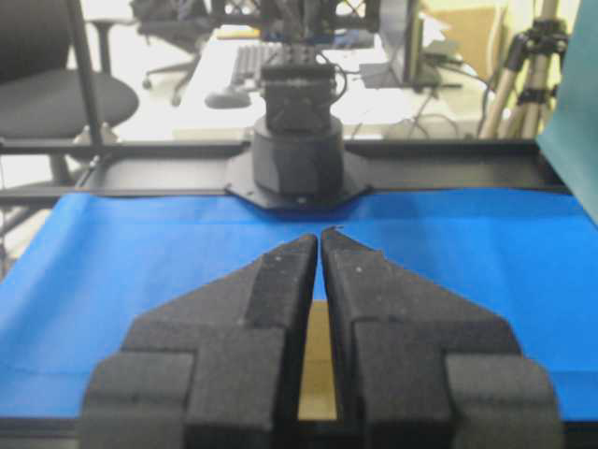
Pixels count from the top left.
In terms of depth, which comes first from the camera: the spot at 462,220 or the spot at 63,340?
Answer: spot at 63,340
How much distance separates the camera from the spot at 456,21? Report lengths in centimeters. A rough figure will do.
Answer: 251
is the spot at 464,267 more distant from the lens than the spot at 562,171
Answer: No.
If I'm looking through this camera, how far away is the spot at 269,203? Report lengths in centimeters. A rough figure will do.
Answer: 71
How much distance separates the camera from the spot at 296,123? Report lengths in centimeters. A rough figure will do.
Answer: 68
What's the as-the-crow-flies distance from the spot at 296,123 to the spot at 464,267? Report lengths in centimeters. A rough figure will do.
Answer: 24
